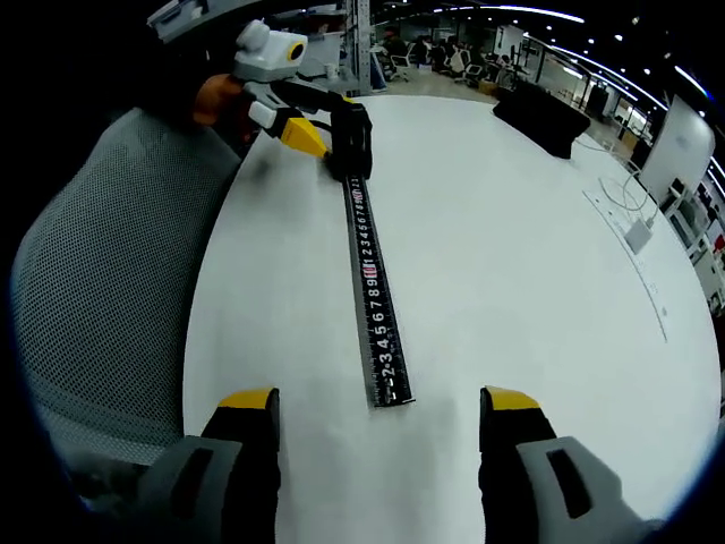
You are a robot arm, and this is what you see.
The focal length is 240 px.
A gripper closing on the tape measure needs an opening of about 25 mm.
